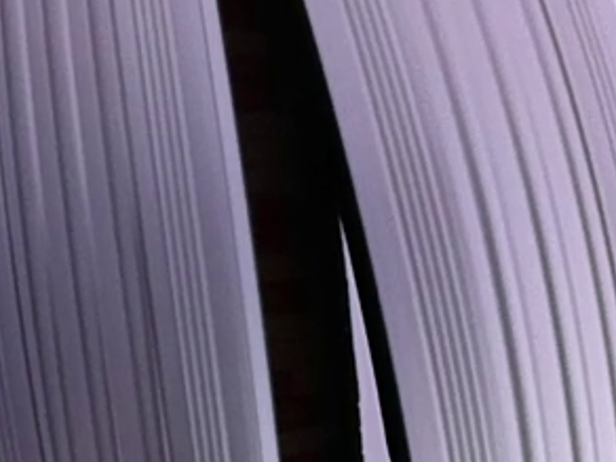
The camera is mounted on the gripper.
From the viewpoint of this photo, the spot at pixel column 431, row 283 is 7.0 cm away.
The z-distance from the camera to the spot at pixel column 507, row 372 is 6.9 cm.
Measured in 3D, the distance from the spot at pixel column 161, row 104 to the spot at pixel column 431, row 283 is 3.0 cm.
